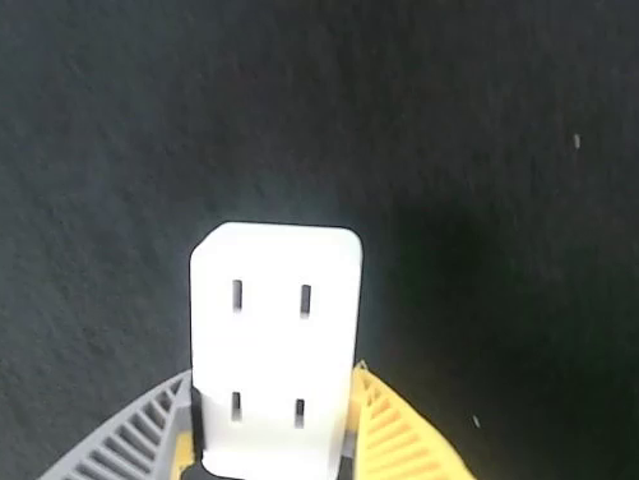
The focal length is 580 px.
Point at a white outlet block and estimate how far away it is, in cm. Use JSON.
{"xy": [274, 363], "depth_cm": 11.1}
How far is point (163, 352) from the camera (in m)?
0.17
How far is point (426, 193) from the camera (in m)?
0.15
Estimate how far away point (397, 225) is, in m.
0.16
